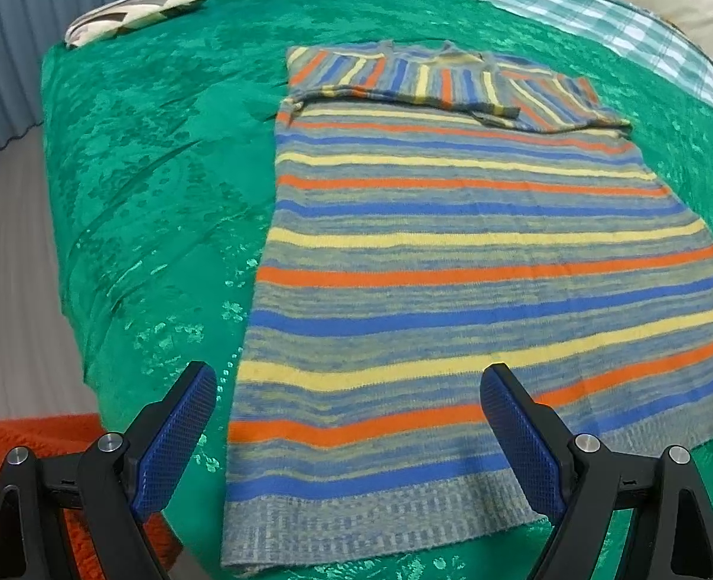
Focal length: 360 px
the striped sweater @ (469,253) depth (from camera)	19.7 cm
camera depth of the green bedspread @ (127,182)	22.8 cm
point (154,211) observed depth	20.9 cm
